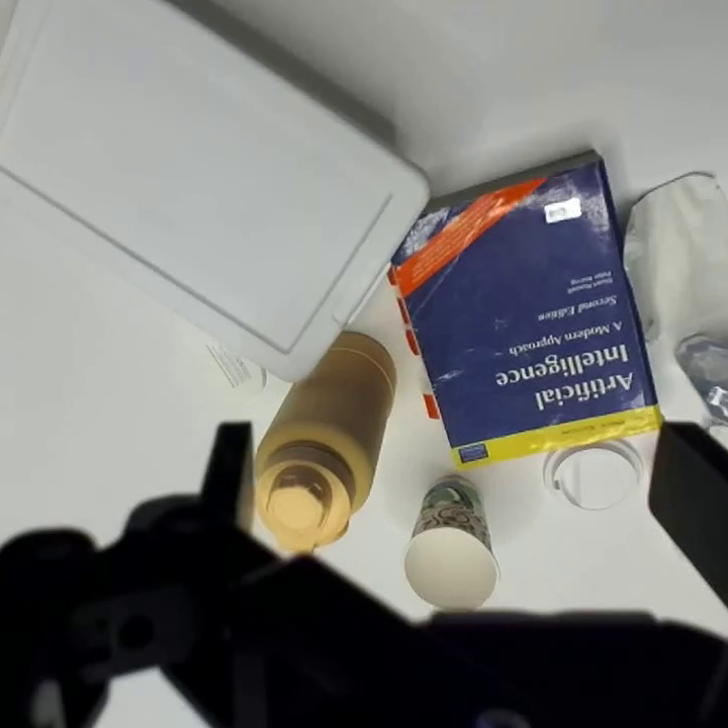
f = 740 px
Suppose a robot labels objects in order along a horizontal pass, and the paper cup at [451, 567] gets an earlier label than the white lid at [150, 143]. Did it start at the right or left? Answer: right
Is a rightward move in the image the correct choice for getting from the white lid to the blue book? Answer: yes
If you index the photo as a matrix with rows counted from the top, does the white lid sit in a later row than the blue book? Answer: no
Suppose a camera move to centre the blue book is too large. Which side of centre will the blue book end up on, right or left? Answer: left
